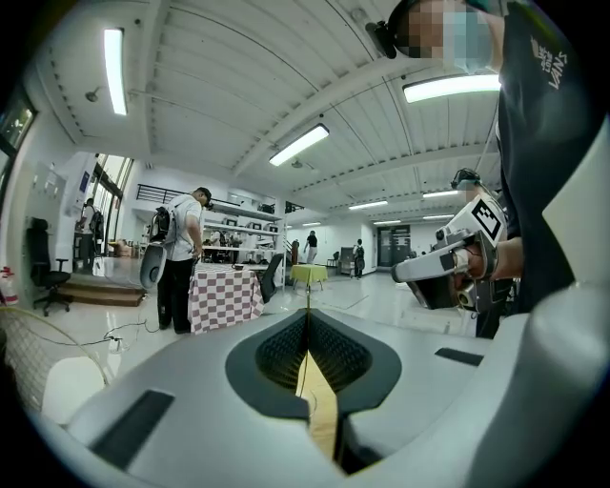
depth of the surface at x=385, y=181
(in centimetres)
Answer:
358.3 centimetres
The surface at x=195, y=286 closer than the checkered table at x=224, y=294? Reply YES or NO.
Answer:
YES
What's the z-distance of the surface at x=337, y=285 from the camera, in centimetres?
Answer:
464.2 centimetres
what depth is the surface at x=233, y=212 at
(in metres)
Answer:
3.131 metres
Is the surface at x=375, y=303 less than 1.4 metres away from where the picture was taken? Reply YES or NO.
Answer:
NO
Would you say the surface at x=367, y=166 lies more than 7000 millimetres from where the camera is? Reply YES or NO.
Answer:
NO
